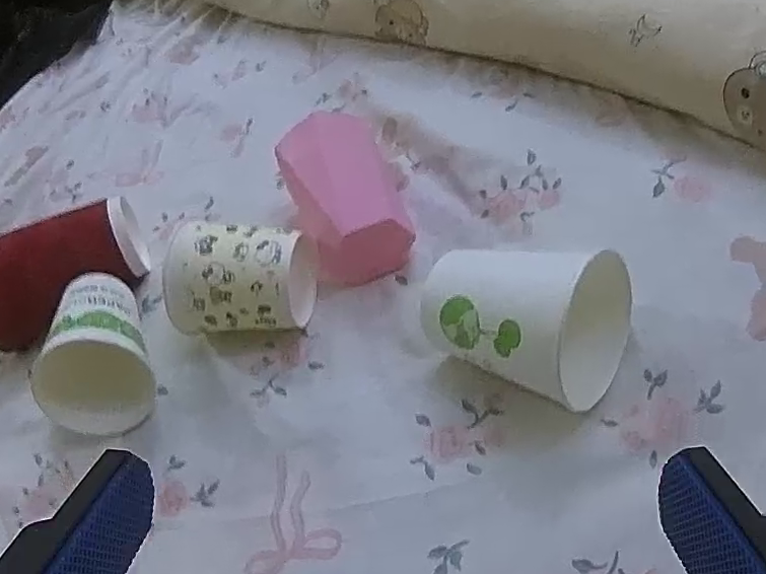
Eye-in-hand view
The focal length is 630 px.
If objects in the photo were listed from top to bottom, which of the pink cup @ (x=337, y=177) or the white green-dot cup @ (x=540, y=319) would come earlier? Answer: the pink cup
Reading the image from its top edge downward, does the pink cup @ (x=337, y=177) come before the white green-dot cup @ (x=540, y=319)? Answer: yes
